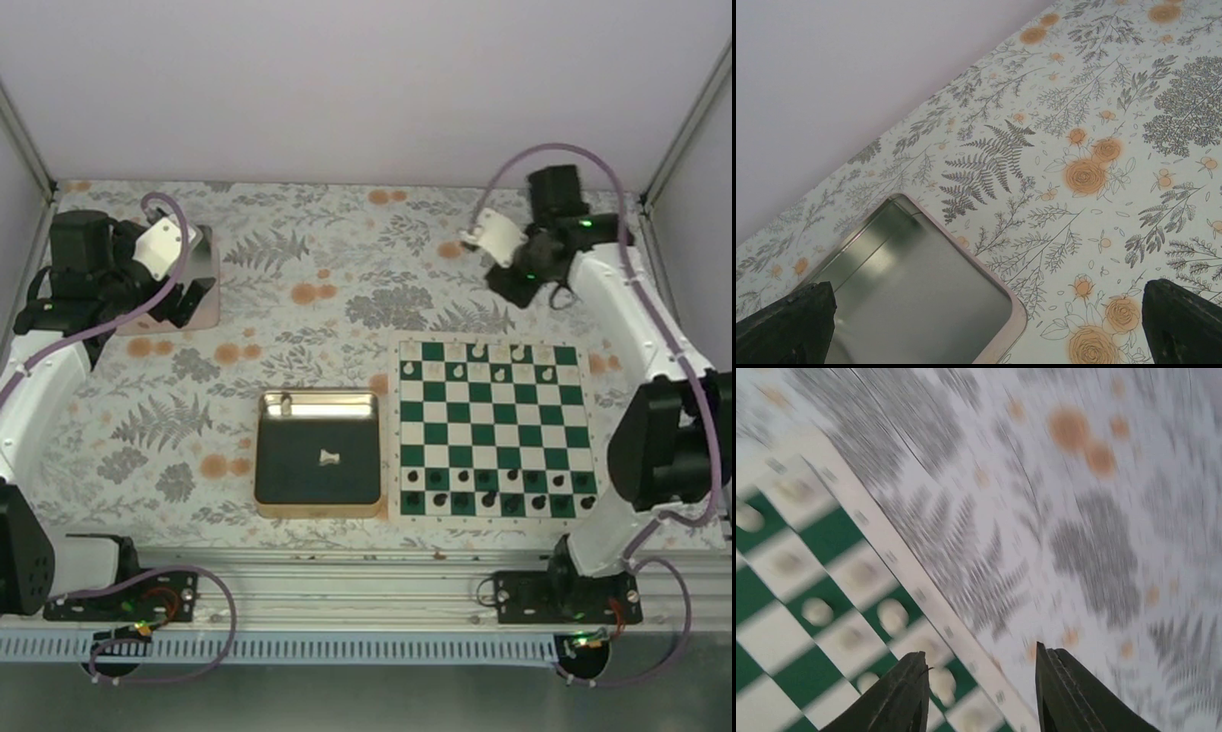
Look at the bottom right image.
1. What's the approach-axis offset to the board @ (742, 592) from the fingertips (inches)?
4.5 inches more.
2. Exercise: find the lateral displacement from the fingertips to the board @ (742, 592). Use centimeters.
For the board @ (742, 592): 17.1 centimeters to the left.
